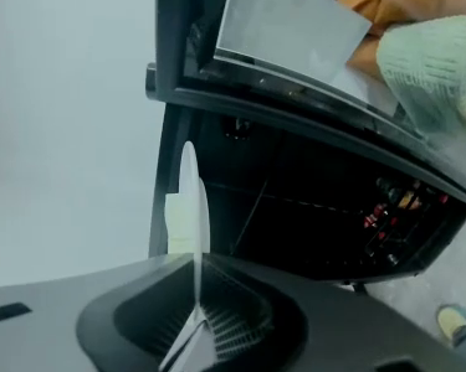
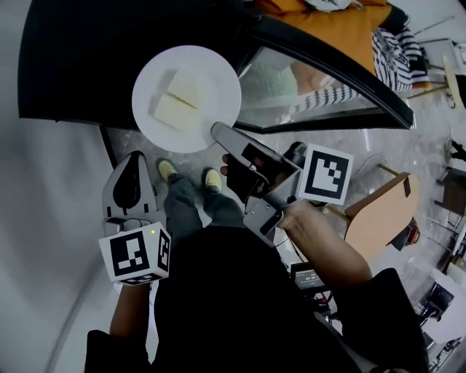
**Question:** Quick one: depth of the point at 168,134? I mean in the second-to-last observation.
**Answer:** 17.9 centimetres.

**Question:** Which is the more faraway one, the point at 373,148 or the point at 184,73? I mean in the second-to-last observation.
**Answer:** The point at 373,148.

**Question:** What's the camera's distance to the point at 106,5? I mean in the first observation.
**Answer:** 39.0 centimetres.

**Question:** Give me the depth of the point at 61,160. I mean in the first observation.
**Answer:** 71.0 centimetres.

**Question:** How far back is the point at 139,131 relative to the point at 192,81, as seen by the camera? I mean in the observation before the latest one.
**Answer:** 53.0 centimetres.

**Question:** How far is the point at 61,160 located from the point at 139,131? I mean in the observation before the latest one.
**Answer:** 50.0 centimetres.

